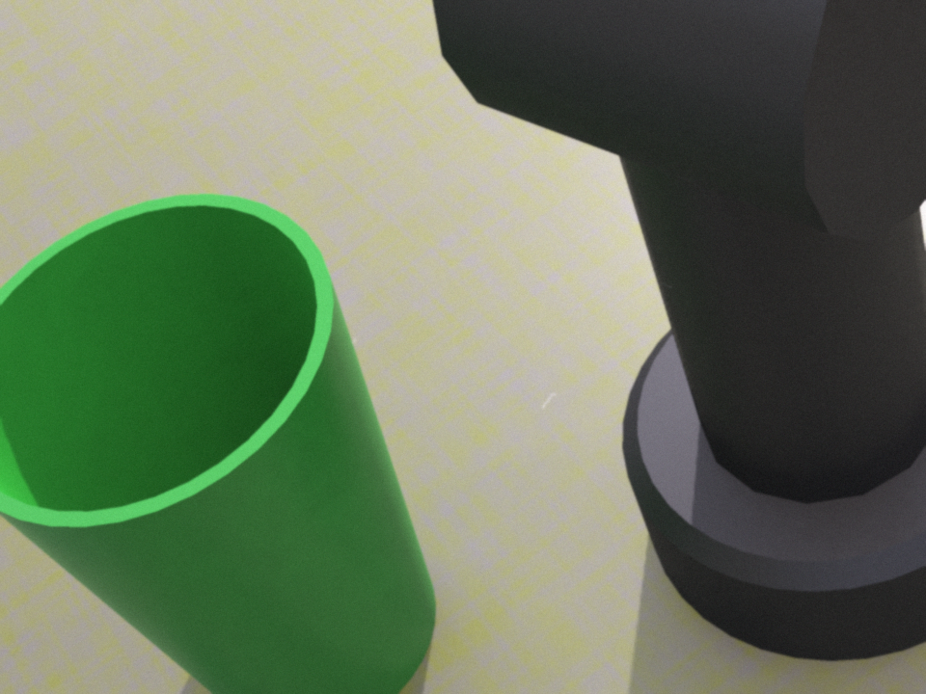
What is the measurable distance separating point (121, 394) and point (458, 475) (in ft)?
0.28

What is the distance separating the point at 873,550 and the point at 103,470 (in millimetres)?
154

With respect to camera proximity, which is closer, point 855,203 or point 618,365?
point 855,203

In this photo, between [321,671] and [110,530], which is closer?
[110,530]

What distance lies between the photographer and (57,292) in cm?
34.6

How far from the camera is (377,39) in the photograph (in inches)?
20.38

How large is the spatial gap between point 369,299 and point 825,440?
0.527 feet

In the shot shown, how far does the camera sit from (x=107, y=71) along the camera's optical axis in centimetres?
54.4

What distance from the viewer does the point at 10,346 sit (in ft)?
1.12

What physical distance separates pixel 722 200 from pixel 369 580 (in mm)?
115

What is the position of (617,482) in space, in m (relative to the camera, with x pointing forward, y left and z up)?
(0.397, -0.034, -0.030)

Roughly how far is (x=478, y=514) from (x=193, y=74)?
7.65 inches

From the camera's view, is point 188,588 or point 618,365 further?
point 618,365

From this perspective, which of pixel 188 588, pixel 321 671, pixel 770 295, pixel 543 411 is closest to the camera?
pixel 770 295

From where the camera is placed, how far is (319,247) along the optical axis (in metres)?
0.47

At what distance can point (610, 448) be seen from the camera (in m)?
0.40

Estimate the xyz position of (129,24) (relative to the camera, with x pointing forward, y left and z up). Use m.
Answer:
(0.556, 0.104, 0.100)

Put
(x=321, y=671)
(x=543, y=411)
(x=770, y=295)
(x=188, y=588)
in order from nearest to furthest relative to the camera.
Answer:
(x=770, y=295)
(x=188, y=588)
(x=321, y=671)
(x=543, y=411)

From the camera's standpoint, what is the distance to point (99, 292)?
0.35 m

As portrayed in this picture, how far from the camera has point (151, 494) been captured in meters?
0.38

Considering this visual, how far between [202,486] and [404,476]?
0.12 metres

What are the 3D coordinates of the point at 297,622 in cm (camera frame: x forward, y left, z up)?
(33.8, 3.1, -5.2)

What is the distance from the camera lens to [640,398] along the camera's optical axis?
366 mm
